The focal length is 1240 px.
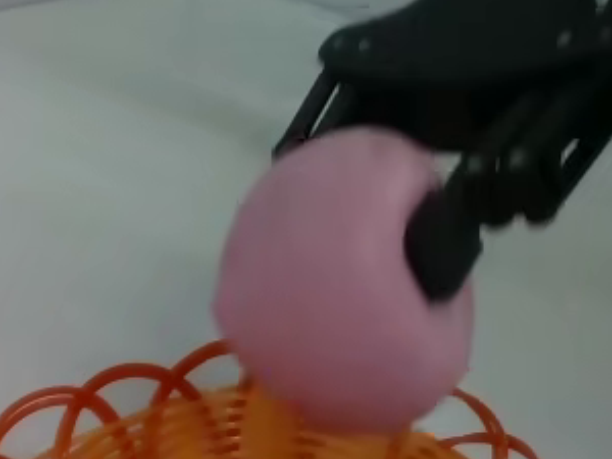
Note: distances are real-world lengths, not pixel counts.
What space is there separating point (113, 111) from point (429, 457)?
0.366m

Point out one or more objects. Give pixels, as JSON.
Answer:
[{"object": "peach", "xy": [335, 282]}]

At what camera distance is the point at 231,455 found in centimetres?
32.3

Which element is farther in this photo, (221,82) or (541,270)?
(221,82)

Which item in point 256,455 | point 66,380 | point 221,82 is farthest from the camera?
point 221,82

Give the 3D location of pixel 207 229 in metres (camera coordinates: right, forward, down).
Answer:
(-0.042, 0.532, 0.000)

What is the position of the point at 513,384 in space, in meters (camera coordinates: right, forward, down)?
(0.077, 0.465, 0.057)

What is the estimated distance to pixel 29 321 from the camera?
16.98 inches

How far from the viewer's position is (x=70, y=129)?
0.608 meters

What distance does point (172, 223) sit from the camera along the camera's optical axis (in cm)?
53.1

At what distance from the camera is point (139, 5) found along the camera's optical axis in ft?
2.791

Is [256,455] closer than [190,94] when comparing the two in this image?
Yes

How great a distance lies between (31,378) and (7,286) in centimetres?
6.1

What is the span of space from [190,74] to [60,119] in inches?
5.16

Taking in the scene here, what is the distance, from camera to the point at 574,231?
0.624m

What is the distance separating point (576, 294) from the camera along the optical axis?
1.813 ft

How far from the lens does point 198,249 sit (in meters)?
0.511

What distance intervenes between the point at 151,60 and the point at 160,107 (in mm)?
83
